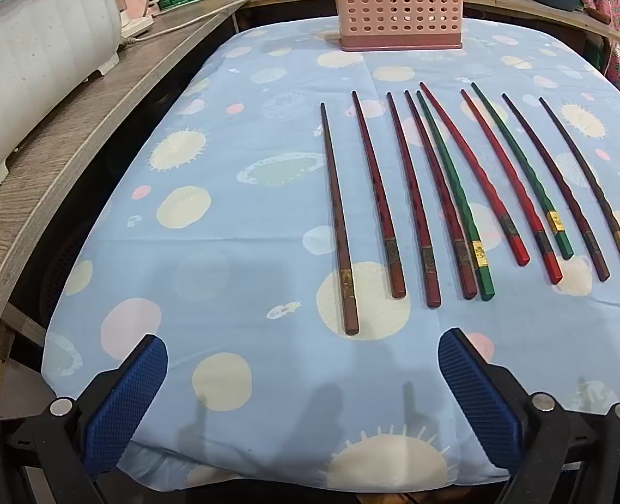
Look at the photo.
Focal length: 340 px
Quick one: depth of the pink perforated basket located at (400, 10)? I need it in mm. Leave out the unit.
354

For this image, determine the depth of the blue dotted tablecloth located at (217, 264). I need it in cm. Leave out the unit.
22.2

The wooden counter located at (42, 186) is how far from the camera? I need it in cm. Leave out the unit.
20.7

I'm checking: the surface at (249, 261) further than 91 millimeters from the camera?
yes

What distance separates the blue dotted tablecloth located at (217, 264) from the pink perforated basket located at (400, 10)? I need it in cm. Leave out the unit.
40.2

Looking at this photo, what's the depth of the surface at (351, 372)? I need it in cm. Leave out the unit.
16.8

